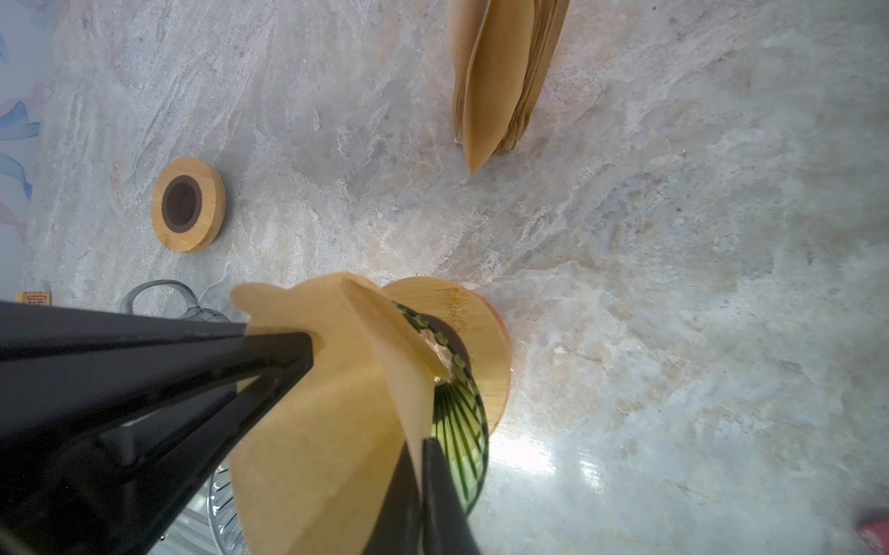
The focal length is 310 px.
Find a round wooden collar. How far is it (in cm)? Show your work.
Pixel: (190, 191)
Edges: (188, 157), (188, 252)
Apparent size = 252 - 157 = 95 px
Physical size ~ 9.9 cm
Distance from the camera = focal length * physical size / apparent size = 310 * 9.9 / 95 = 32.3 cm
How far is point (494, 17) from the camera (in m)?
0.187
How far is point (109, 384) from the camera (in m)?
0.068
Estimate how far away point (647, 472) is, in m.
0.227
